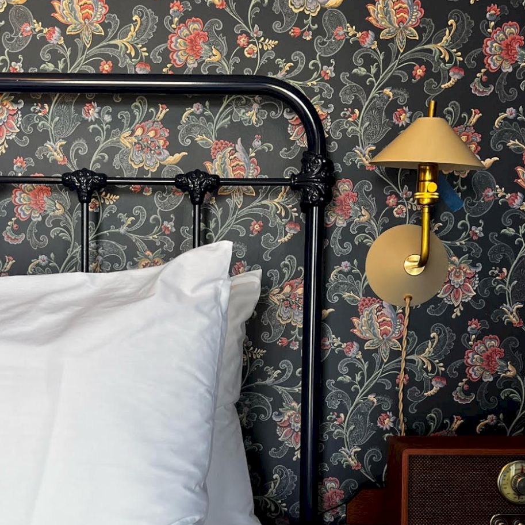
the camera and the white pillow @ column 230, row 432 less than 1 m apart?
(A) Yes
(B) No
(B) No
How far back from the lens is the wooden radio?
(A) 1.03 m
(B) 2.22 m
(B) 2.22 m
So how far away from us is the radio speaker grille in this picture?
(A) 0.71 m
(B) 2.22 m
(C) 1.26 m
(B) 2.22 m
